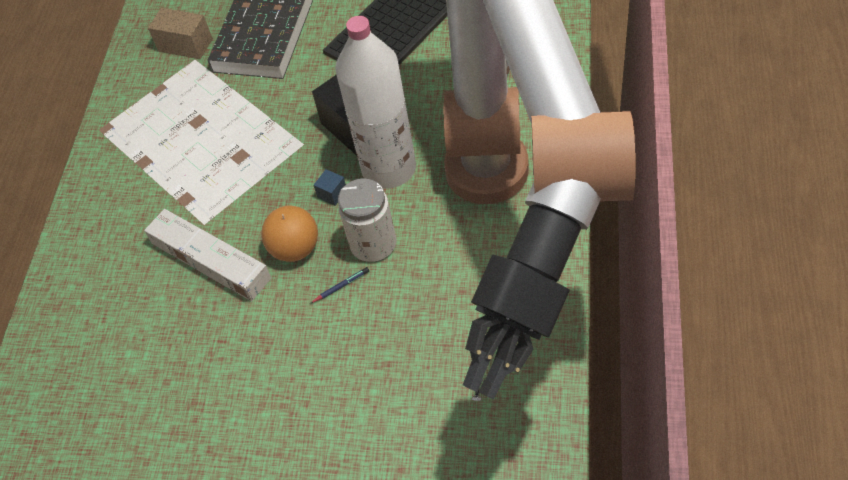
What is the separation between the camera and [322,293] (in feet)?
4.825

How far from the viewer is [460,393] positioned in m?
1.369

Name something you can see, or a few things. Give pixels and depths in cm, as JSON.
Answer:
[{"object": "bottle", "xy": [375, 106], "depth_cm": 141.5}, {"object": "cube", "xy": [329, 187], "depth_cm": 154.5}]

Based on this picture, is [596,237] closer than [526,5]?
No

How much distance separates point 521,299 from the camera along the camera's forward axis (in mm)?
1068

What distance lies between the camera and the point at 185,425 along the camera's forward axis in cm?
138.5

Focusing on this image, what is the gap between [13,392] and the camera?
4.732ft

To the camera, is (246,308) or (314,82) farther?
(314,82)

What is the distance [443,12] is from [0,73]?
1.499 m

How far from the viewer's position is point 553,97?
3.603 ft

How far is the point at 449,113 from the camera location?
1.431 meters

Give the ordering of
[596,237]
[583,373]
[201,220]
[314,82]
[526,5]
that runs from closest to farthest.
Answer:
[526,5] → [583,373] → [201,220] → [314,82] → [596,237]

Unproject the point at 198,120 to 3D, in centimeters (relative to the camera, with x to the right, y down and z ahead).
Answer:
(-38.0, -20.2, 169.6)

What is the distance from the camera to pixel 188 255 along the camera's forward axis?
4.911 feet

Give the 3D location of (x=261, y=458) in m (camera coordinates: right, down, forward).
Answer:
(-0.218, 0.293, 1.347)

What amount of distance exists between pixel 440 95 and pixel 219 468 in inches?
27.68

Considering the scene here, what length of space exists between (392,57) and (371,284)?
0.332 m

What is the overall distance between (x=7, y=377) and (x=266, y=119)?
0.571 m
